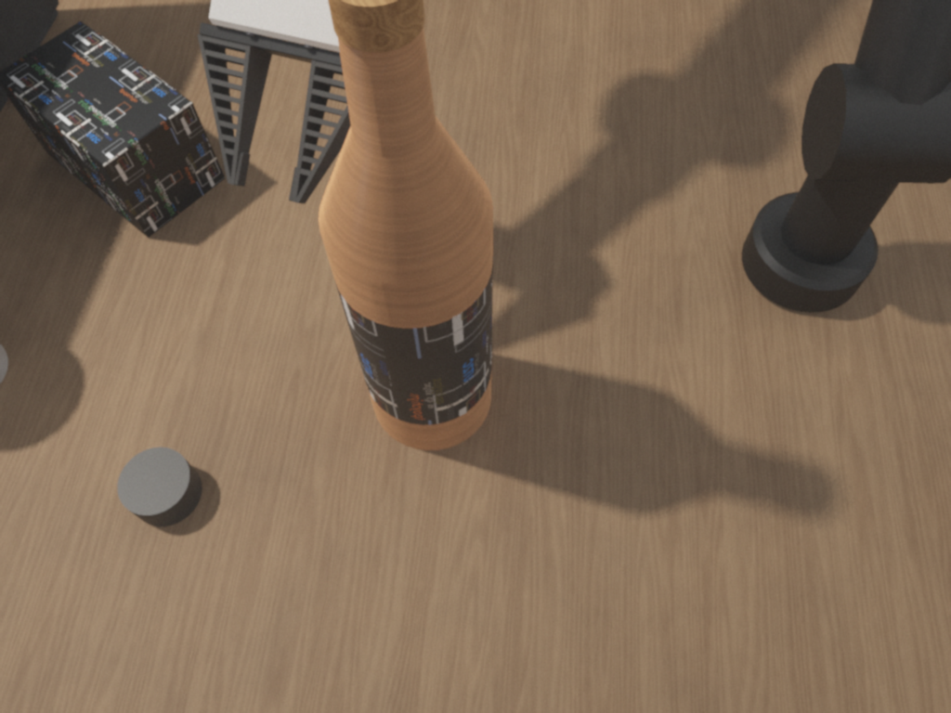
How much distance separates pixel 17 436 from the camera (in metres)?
0.499

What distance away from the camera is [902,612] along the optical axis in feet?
1.449

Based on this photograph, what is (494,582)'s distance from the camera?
0.452 meters

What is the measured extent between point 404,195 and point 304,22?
0.139 m

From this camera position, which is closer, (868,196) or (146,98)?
(868,196)

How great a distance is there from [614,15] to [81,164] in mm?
441

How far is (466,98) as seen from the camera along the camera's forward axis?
24.88 inches

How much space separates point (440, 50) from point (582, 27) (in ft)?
0.402

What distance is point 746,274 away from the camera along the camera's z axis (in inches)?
21.44

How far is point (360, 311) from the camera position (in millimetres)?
360

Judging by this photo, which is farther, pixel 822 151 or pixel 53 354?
pixel 53 354

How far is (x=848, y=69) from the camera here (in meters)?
0.414

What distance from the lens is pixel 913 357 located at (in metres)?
0.517

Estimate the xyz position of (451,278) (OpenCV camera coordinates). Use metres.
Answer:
(-0.010, -0.033, 0.333)

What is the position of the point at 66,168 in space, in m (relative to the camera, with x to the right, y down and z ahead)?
(-0.309, -0.142, 0.598)

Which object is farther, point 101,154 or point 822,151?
point 101,154

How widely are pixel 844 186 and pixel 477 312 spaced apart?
23.4 centimetres
